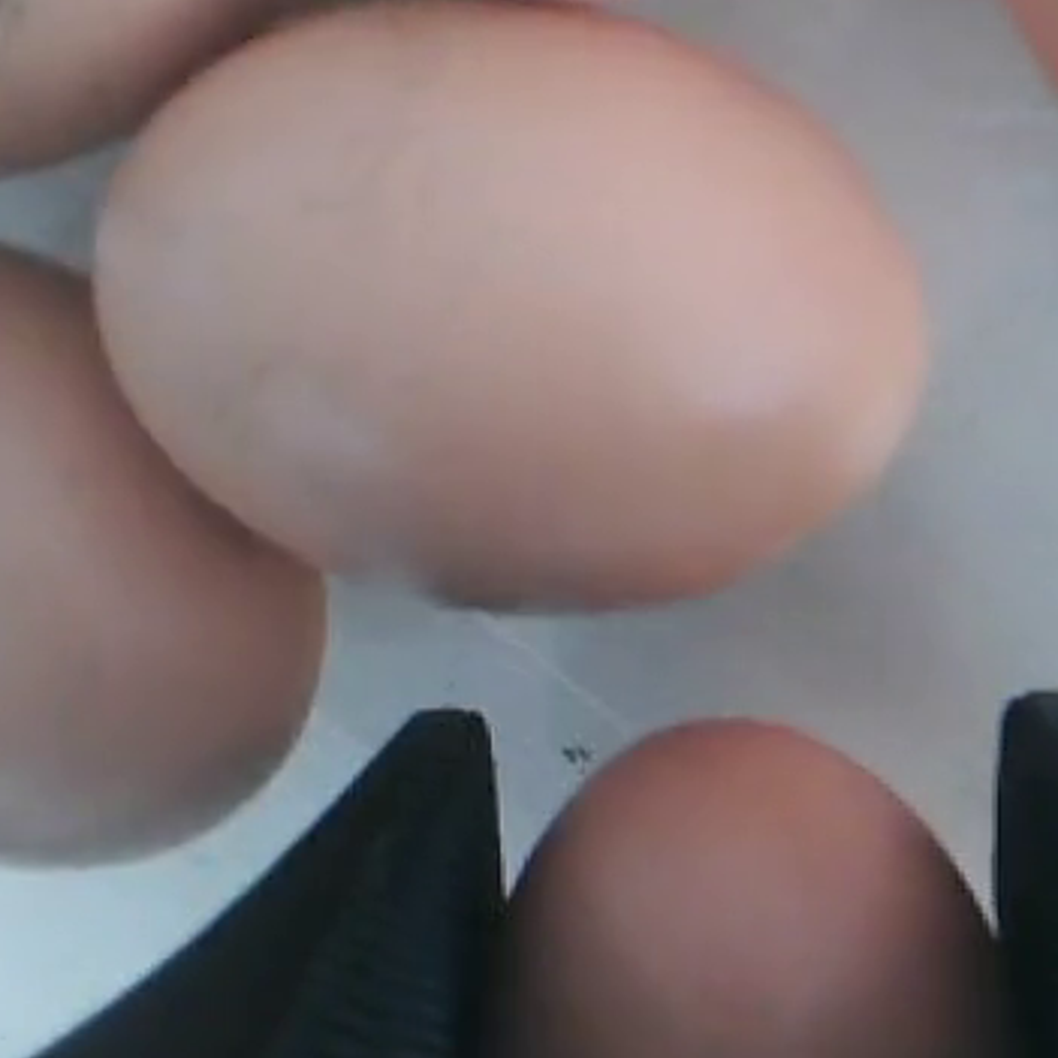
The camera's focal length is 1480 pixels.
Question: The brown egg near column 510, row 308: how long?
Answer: 2.2 inches

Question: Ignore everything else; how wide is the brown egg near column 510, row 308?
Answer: 1.5 inches

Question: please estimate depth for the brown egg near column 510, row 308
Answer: 3.6 inches

